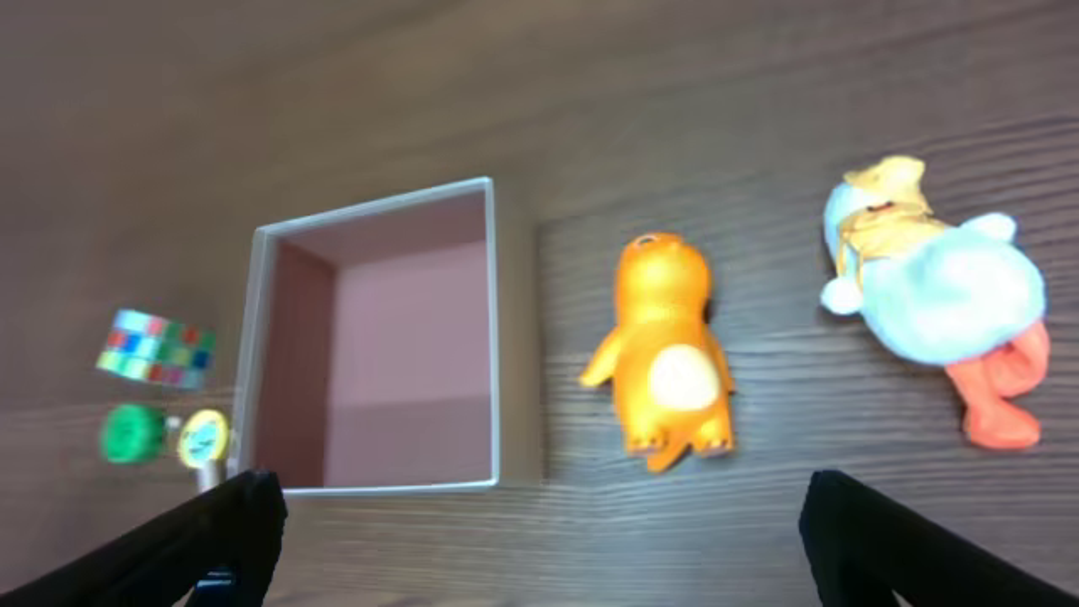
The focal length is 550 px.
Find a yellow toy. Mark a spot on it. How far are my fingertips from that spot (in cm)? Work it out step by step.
Where the fingertips would meet: pixel (533, 502), depth ~ 9.5 cm
Yellow toy: pixel (661, 356), depth ~ 31.3 cm
Ahead = object depth - fingertip depth = 31.3 - 9.5 = 21.8 cm
Right of the fingertips ~ 7.3 cm
Down from the fingertips ~ -0.3 cm
Straight-line distance = sqrt(ahead**2 + right**2 + down**2) = sqrt(21.8**2 + 7.3**2 + (-0.3)**2) = 23.0 cm
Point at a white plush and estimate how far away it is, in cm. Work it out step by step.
Position in the image: (950, 302)
Edge pixels: (921, 246), (949, 362)
Size in pixels = sqrt((949 - 921)**2 + (362 - 246)**2) = 119 px
Physical size ~ 6.3 cm
Depth = focal length * physical size / size in pixels = 550 * 6.3 / 119 = 29.1 cm
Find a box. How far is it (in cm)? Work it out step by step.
Position in the image: (388, 405)
Edge pixels: (241, 344), (537, 330)
Size in pixels = sqrt((537 - 241)**2 + (344 - 330)**2) = 296 px
Physical size ~ 21.4 cm
Depth = focal length * physical size / size in pixels = 550 * 21.4 / 296 = 39.8 cm
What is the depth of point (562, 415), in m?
0.39
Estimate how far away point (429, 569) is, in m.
0.39
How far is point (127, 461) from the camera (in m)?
0.49
